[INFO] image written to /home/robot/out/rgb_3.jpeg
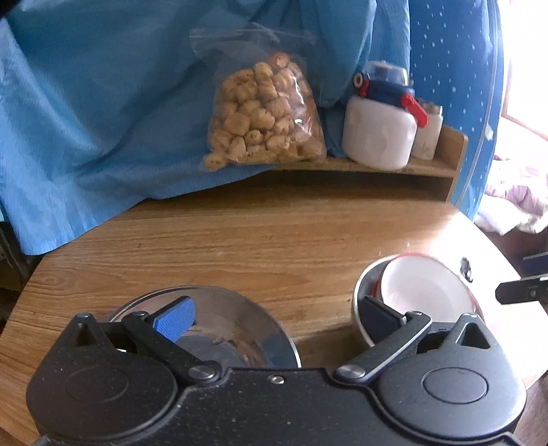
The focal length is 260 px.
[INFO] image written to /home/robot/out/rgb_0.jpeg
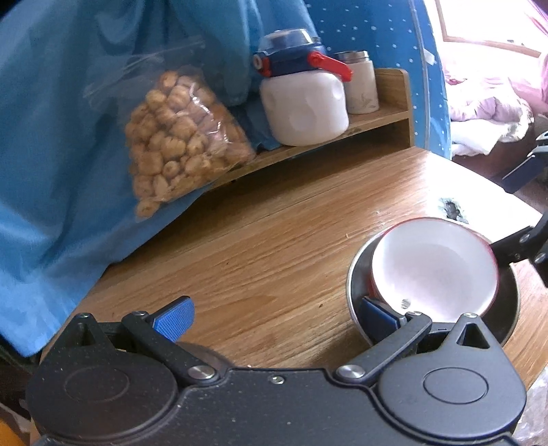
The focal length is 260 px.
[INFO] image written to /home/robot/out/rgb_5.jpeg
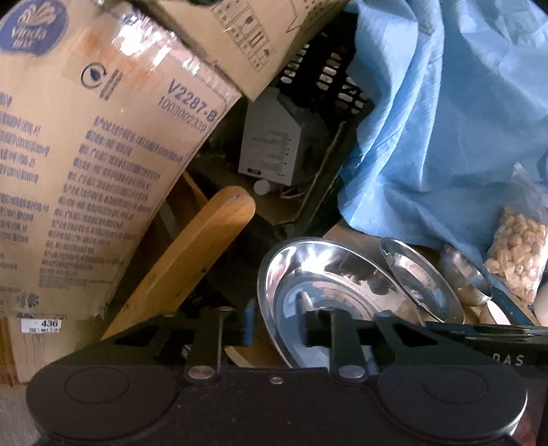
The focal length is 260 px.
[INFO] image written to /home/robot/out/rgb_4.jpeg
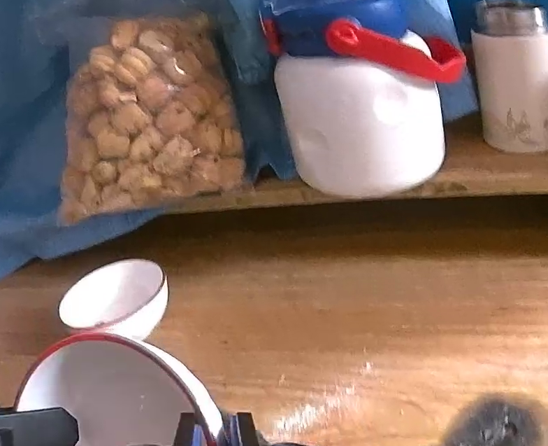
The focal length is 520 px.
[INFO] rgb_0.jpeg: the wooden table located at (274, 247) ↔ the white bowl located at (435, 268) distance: 18.0 cm.
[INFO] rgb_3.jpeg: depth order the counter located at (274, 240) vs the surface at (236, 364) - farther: The counter located at (274, 240).
